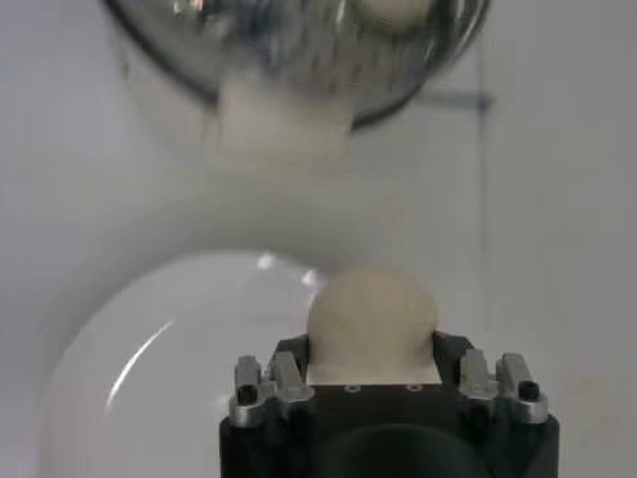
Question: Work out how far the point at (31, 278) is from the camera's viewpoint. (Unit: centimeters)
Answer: Around 38.8 cm.

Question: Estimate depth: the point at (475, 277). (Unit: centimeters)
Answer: That's 53.9 cm.

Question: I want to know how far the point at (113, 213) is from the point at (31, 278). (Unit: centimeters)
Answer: About 8.6 cm apart.

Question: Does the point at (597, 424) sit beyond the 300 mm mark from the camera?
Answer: yes

